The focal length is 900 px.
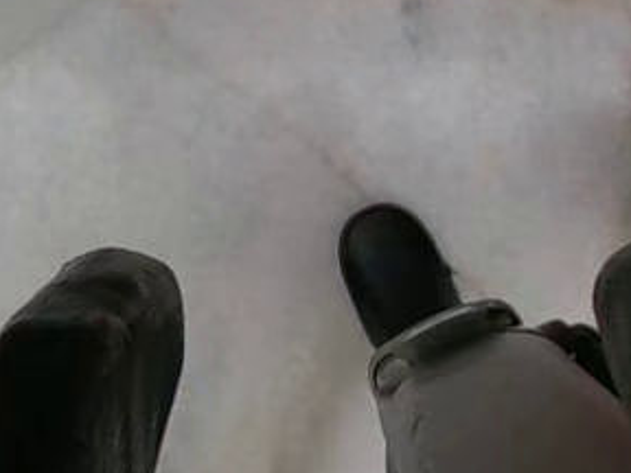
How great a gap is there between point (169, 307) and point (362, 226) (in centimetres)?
53.5

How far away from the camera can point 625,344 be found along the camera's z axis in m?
0.096

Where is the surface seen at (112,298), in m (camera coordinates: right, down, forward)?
(-0.018, 0.006, 0.081)

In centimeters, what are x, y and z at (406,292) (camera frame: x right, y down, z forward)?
(6.3, 3.9, 61.3)

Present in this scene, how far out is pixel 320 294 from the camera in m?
0.649

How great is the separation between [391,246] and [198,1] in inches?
8.55

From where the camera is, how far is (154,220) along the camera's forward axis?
0.640 meters

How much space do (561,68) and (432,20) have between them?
3.91 inches

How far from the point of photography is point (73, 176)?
63.5cm

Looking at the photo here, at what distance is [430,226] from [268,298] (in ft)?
0.423

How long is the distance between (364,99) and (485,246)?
0.138 metres

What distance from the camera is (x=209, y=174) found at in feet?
2.089

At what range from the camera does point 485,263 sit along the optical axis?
64.9cm

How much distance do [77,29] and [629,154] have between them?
0.403 m

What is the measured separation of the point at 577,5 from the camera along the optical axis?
2.052 ft

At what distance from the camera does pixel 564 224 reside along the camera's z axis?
2.121ft

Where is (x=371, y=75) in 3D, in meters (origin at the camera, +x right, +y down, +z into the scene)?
(0.040, -0.114, 0.630)

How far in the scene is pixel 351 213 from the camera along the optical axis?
2.108 feet
